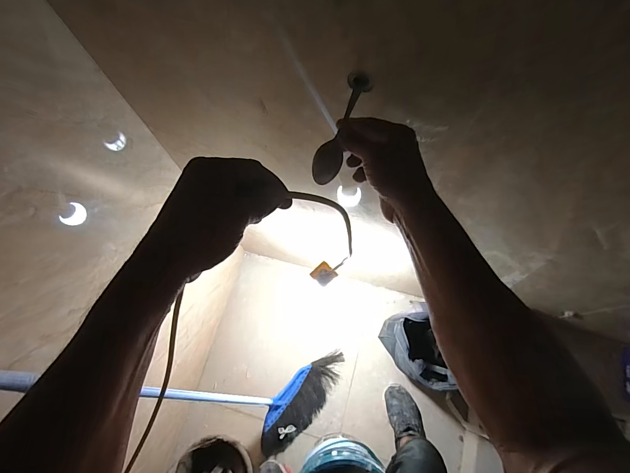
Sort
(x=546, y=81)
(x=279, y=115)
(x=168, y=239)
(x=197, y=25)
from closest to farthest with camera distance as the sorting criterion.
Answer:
1. (x=168, y=239)
2. (x=546, y=81)
3. (x=197, y=25)
4. (x=279, y=115)

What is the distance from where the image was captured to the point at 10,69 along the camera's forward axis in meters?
0.41

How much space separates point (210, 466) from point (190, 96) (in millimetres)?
1124

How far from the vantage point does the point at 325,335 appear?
130.5 centimetres

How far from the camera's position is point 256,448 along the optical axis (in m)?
1.16

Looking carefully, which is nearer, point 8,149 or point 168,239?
point 168,239

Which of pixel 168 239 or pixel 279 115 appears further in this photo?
pixel 279 115

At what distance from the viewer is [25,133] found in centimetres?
44.2

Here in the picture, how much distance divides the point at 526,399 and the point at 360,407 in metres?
1.04

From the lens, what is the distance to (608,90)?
1.149 ft

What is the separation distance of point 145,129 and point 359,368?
1059 mm

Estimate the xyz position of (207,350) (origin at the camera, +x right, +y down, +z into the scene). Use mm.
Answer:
(-407, 431, 1246)

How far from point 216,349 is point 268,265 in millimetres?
375

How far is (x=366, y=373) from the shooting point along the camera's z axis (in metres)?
1.24

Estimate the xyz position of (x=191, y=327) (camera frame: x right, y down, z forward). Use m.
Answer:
(-0.402, 0.298, 1.074)

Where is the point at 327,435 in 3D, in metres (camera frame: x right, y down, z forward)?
(0.043, 0.697, 1.155)

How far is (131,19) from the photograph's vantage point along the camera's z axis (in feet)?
1.41

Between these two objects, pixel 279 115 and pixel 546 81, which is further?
pixel 279 115

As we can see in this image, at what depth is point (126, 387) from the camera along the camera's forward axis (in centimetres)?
24.0

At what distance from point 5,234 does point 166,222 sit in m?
0.36

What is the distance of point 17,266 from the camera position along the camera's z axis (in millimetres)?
477

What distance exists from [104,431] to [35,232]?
1.336 feet

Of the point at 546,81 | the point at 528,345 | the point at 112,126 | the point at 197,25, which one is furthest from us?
the point at 112,126
